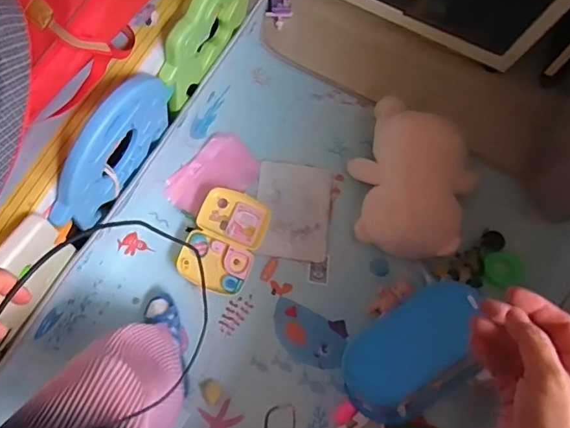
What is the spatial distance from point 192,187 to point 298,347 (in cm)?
53.3

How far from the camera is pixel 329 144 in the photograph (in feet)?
5.252

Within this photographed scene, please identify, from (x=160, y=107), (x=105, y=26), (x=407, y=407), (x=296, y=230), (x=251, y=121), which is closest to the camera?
(x=105, y=26)

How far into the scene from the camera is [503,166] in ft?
5.517

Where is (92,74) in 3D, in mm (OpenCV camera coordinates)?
(-356, -257, 846)

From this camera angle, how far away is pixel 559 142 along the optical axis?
1514 millimetres

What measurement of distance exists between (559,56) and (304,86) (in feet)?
2.358

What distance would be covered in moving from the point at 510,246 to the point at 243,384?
0.868m

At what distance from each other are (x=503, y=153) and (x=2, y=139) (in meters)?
1.486

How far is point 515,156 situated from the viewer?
164.7cm

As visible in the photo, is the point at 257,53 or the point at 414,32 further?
the point at 414,32

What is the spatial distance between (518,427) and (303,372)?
3.367ft

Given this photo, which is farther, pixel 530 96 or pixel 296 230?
pixel 530 96

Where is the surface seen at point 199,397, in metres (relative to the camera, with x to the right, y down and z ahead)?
(-0.232, 0.469, 1.293)

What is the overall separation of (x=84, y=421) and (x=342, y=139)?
1164 mm

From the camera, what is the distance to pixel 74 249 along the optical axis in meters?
1.073

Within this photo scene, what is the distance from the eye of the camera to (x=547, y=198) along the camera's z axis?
1.523 metres

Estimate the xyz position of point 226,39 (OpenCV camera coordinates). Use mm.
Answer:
(-157, -452, 1243)

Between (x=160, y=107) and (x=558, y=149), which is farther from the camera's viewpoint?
(x=558, y=149)

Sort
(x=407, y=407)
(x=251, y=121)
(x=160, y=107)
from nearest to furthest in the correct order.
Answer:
(x=160, y=107) → (x=407, y=407) → (x=251, y=121)

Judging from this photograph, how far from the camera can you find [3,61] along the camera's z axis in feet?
2.151

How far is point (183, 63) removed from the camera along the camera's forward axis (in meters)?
1.058

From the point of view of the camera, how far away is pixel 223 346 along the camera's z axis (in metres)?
1.354
